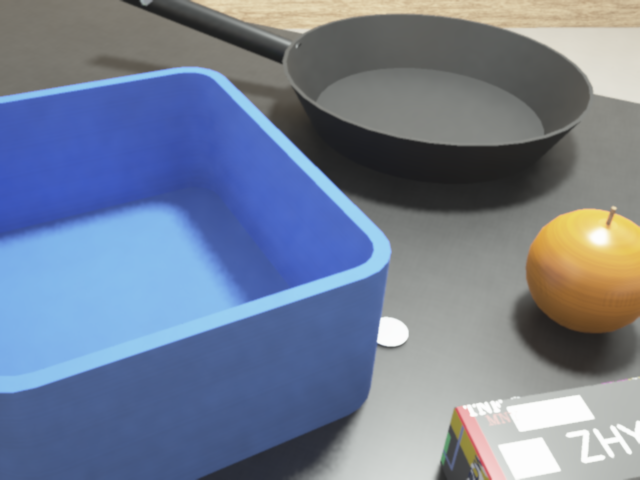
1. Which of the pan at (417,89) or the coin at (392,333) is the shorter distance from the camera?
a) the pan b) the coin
b) the coin
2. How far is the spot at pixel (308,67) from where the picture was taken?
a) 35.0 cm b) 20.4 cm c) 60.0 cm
c) 60.0 cm
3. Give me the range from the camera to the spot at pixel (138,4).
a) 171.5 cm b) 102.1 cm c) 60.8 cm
c) 60.8 cm
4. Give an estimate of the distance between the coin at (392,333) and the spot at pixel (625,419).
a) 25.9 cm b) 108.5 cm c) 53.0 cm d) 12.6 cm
d) 12.6 cm
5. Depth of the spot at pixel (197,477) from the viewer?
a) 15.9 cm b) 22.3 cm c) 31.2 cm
c) 31.2 cm
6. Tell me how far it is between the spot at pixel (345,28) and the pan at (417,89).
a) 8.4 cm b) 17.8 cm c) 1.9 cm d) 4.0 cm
a) 8.4 cm
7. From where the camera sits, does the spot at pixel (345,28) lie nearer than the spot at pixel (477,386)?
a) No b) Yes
a) No
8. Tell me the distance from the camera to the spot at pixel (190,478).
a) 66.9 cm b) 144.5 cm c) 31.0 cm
c) 31.0 cm
